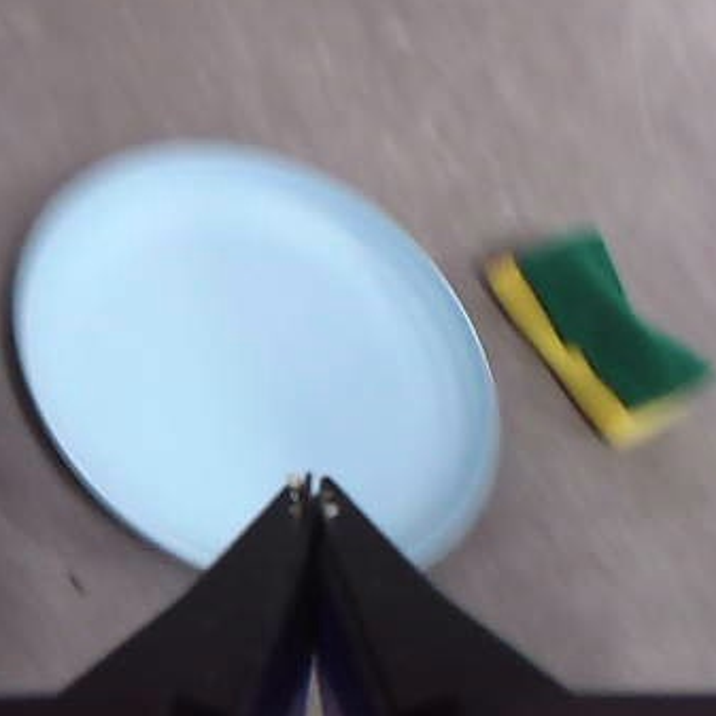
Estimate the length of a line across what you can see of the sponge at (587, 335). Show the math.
Physical size: about 4.9 cm
Opposite edges: (547, 366), (630, 303)
Apparent size = sqrt((630 - 547)^2 + (366 - 303)^2) = 104 px
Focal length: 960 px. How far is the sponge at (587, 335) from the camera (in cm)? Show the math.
Distance = focal length * physical size / apparent size = 960 * 4.9 / 104 = 45.2 cm
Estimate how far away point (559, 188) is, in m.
0.58
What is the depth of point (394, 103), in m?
0.56
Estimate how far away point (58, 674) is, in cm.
30.1
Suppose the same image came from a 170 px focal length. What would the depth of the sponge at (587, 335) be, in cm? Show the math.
Distance = focal length * physical size / apparent size = 170 * 4.9 / 104 = 8.0 cm
